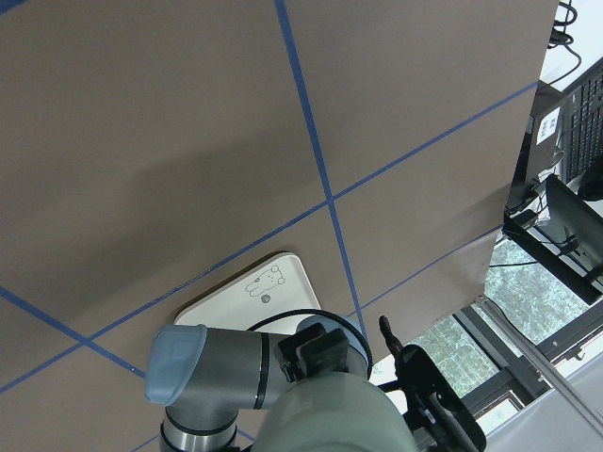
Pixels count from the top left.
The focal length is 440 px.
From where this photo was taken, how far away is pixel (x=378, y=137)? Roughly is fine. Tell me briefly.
Maybe 613 mm.

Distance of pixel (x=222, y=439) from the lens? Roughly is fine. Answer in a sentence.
I'd estimate 475 mm.

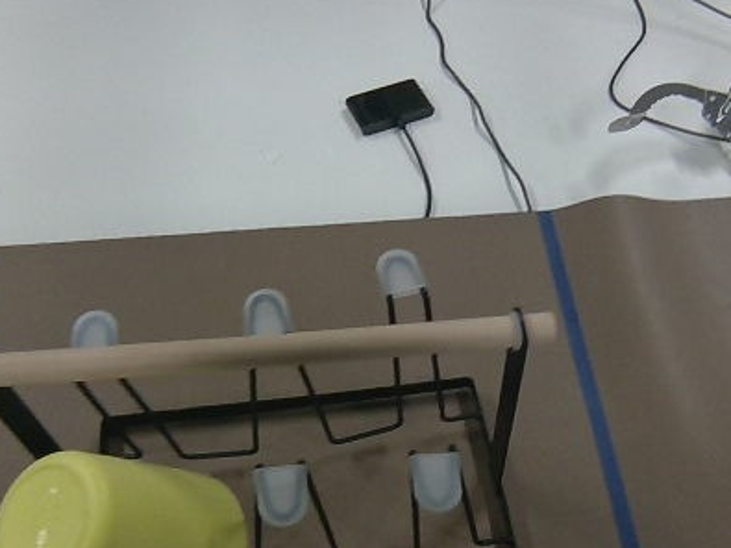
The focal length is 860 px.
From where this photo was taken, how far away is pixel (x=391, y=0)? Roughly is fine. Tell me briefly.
Maybe 938 mm.

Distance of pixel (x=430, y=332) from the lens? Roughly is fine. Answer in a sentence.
I'd estimate 356 mm.

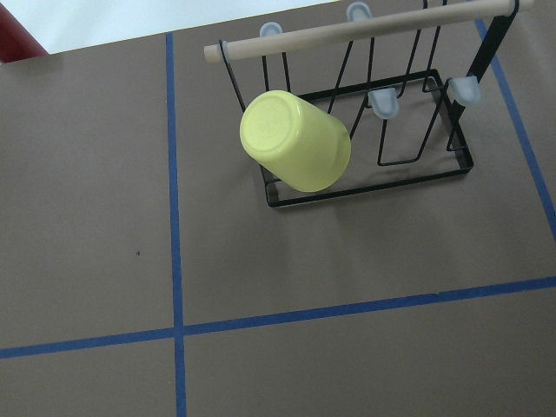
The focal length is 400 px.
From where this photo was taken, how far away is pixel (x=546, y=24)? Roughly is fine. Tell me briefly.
Maybe 493 mm.

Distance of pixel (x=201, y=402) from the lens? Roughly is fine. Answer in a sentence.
I'd estimate 403 mm.

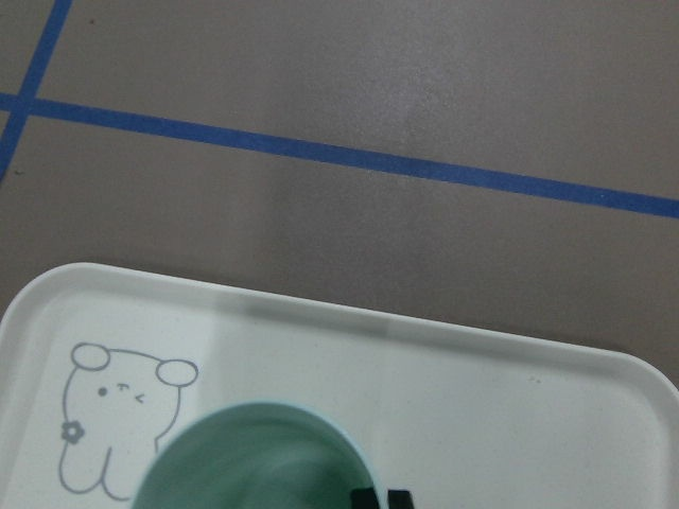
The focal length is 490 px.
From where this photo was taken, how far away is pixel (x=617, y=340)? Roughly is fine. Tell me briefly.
Maybe 230 mm.

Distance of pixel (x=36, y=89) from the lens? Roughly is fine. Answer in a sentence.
I'd estimate 265 mm.

